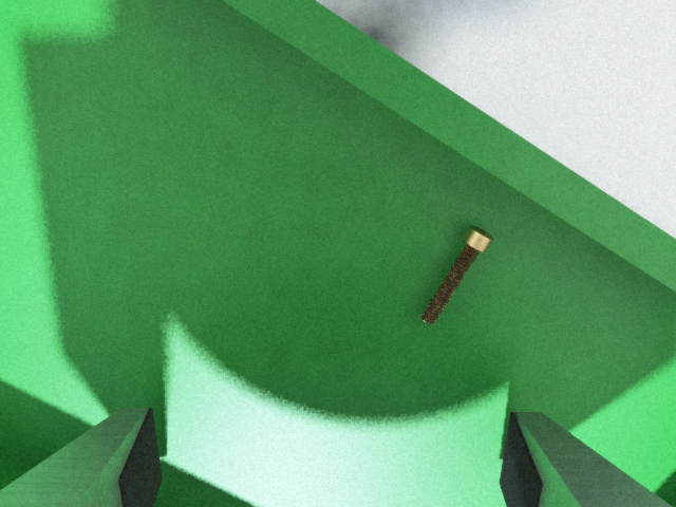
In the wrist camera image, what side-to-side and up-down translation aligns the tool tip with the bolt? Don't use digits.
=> right: two centimetres and up: four centimetres
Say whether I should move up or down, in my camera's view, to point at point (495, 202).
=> up
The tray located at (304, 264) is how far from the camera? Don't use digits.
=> eleven centimetres
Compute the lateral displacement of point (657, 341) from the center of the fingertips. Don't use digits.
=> right: six centimetres
